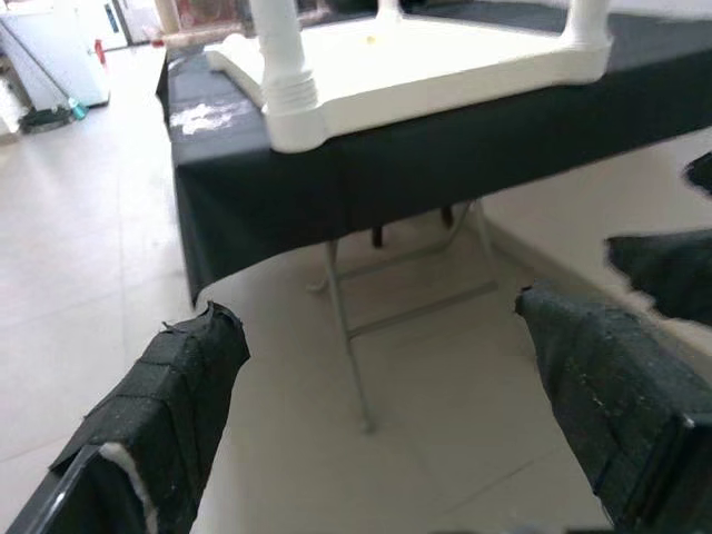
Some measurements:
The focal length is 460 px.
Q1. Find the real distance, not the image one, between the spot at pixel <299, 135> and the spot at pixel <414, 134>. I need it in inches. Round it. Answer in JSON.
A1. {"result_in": 5}

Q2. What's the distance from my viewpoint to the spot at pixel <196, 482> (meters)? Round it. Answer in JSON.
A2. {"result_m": 0.08}

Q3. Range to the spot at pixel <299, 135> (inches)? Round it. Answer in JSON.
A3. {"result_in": 16}

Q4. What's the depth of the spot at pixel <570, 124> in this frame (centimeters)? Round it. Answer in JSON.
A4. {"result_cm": 50}

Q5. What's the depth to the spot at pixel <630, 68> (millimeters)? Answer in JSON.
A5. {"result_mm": 518}

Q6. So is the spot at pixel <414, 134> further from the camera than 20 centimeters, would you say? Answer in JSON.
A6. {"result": true}

